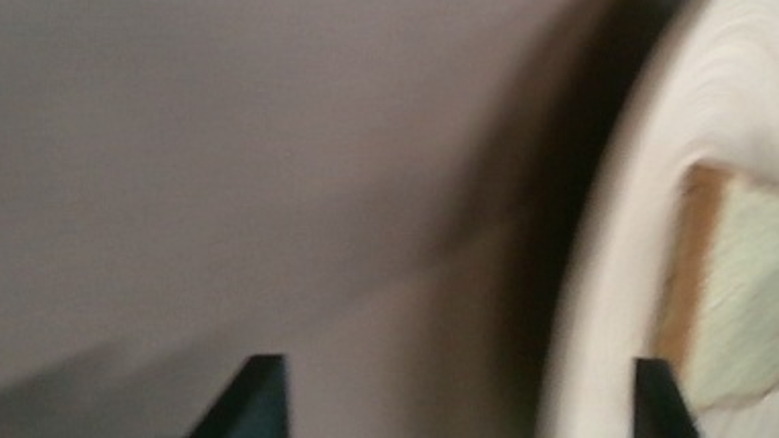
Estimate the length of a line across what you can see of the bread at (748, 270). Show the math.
Physical span: about 10.6 cm
Opposite edges: (722, 405), (766, 181)
Apparent span = sqrt((766 - 722)^2 + (405 - 181)^2) = 228 px
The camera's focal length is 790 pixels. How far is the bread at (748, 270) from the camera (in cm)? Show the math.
Depth = focal length * physical span / apparent span = 790 * 10.6 / 228 = 36.7 cm
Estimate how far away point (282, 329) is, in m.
0.20
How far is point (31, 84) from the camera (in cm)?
14.0
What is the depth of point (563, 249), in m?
0.30
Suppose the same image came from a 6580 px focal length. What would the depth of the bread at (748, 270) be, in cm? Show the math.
Depth = focal length * physical span / apparent span = 6580 * 10.6 / 228 = 305.9 cm
